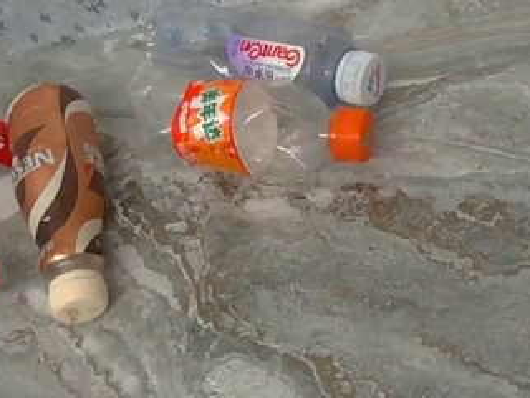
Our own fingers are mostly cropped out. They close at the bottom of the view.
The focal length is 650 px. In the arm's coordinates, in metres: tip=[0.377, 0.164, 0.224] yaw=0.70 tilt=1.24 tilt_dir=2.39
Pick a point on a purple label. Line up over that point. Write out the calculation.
Purple label: at (269, 55)
Going straight down, the gripper lands: below the image
Error right in the image ≈ -0.057 m
Error up in the image ≈ 0.278 m
Image right, in the arm's axes = (cos(yaw), sin(yaw)) = (cos(0.70), sin(0.70)) = (0.765, 0.644)
Image up, in the arm's axes = (-sin(yaw), cos(yaw)) = (-0.644, 0.765)
Move = error right · image right + error up · image up = -0.057 · (0.765, 0.644) + 0.278 · (-0.644, 0.765) = (-0.223, 0.176) m
New position = tip + move = (0.377, 0.164) + (-0.223, 0.176) = (0.154, 0.340) m
Length of the move = √((-0.223)² + 0.176²) = 0.284 m
Lined up before the move (within 0.02 m)? 0.284 ≥ 0.02, so no
